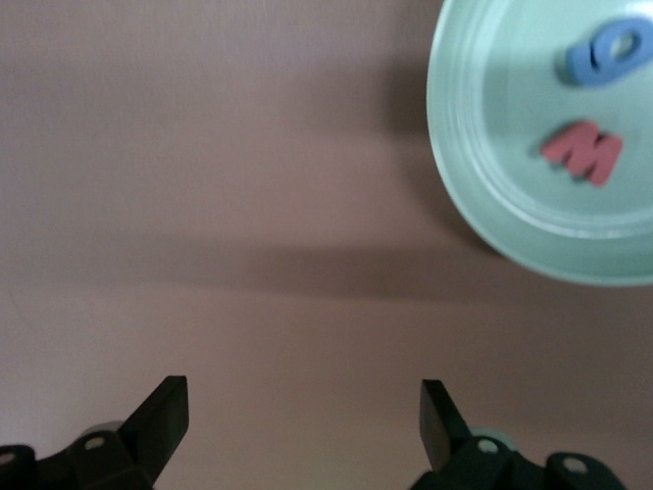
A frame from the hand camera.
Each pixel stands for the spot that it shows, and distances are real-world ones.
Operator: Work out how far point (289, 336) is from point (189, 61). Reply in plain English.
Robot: Looks like 181 millimetres.
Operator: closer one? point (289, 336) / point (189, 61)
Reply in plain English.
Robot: Point (189, 61), by the look of it.
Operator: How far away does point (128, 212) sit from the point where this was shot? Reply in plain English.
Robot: Maybe 249 millimetres.
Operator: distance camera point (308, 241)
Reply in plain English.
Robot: 244 millimetres from the camera.
